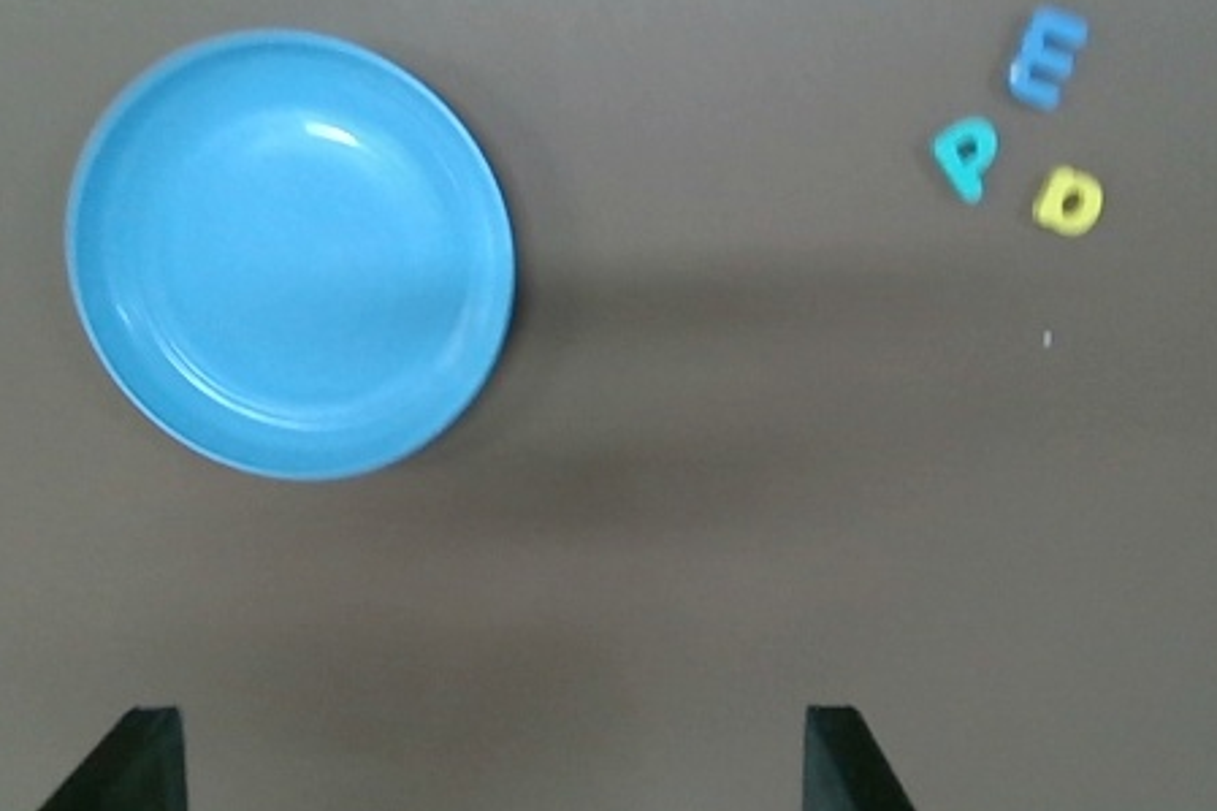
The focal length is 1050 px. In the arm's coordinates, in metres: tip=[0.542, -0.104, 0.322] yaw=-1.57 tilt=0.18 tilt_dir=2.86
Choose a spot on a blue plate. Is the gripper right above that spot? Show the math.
Blue plate: pixel (294, 240)
Where the gripper would land: (576, 280)
Error right in the picture ≈ -0.127 m
Error up in the picture ≈ 0.022 m
Picture right, in the arm's axes = (cos(yaw), sin(yaw)) = (cos(-1.57), sin(-1.57)) = (0.001, -1.000)
Picture up, in the arm's axes = (-sin(yaw), cos(yaw)) = (1.000, 0.001)
Move = error right × picture right + error up × picture up = -0.127 × (0.001, -1.000) + 0.022 × (1.000, 0.001) = (0.022, 0.127) m
Goal = tip + move = (0.542, -0.104) + (0.022, 0.127) = (0.564, 0.023) m
Length of the move = √(0.022² + 0.127²) = 0.129 m
Lined up (within 0.02 m)? 0.129 ≥ 0.02, so no
